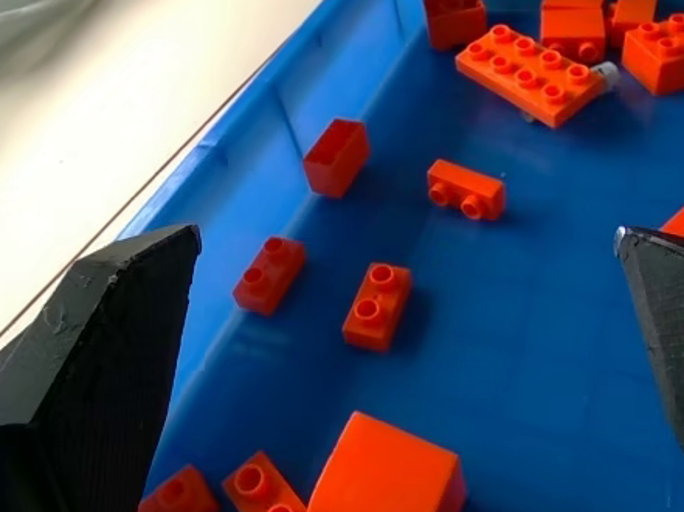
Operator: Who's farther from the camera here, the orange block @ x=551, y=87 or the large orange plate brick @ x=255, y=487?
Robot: the orange block
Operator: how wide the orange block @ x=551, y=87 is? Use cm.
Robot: approx. 2.7 centimeters
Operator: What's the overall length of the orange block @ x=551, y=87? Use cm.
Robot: approx. 5.7 centimeters
